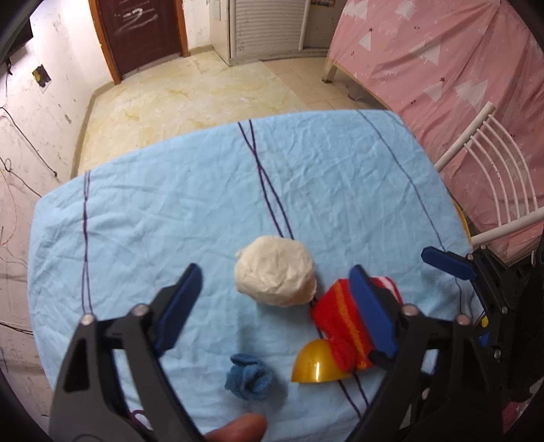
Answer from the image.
1. Width across the pale crumpled ball near <276, 276>, please. No need to be exact.
roughly 6 centimeters
